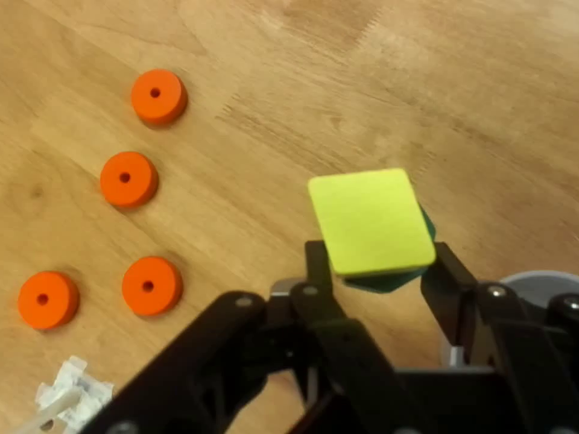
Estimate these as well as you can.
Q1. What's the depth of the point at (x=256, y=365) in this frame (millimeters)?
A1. 117 millimeters

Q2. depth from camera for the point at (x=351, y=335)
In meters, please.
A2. 0.098 meters

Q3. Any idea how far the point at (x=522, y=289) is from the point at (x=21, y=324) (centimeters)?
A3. 31.1 centimeters

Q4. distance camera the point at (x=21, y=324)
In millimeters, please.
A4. 294 millimeters

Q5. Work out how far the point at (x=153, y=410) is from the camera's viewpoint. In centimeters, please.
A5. 8.2 centimeters

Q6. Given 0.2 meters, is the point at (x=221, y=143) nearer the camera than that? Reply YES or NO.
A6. NO

